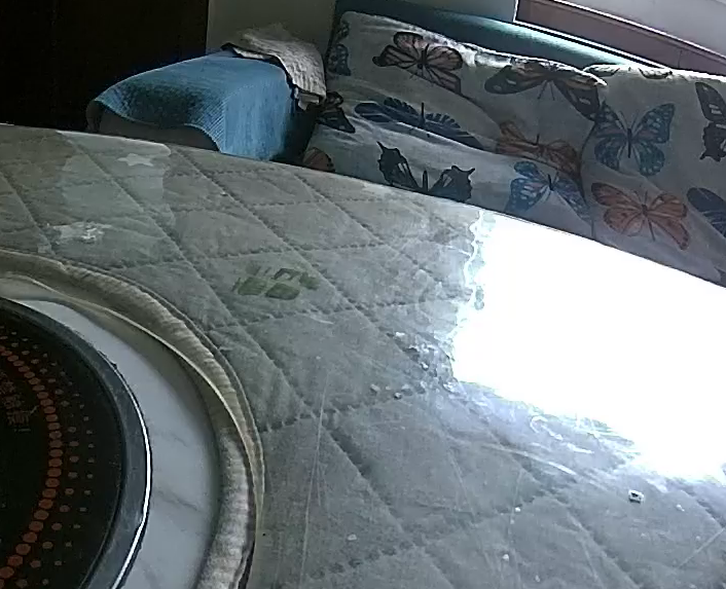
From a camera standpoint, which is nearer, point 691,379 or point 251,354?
point 251,354

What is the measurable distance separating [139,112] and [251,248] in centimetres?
92.5

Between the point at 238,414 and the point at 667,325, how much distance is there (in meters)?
0.237

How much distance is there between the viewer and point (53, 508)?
17.4cm

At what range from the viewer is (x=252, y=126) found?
135.5 centimetres

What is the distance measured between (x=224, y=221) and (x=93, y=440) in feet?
0.593

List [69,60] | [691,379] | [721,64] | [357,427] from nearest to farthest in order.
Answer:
[357,427]
[691,379]
[721,64]
[69,60]

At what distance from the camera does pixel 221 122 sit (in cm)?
122.6

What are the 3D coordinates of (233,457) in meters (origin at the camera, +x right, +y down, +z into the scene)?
(-0.035, 0.044, 0.202)

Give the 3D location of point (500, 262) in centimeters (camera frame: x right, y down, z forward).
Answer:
(6.9, -1.8, 38.2)

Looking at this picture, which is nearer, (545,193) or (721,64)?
(545,193)

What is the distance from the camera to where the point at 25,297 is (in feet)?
0.887

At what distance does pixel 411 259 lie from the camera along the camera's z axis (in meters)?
0.361

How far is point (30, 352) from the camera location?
0.778 feet

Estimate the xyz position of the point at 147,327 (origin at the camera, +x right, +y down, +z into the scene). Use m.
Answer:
(-0.076, 0.011, 0.263)

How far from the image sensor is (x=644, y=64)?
169.8 centimetres

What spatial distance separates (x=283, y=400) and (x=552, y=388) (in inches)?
4.13

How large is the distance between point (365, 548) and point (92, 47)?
92.50 inches

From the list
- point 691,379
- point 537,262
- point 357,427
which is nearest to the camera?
point 357,427

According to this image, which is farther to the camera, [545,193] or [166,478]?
[545,193]

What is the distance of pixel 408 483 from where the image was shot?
8.25 inches

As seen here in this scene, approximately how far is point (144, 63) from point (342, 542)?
221.2 cm

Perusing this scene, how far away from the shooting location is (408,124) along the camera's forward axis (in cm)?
157.6
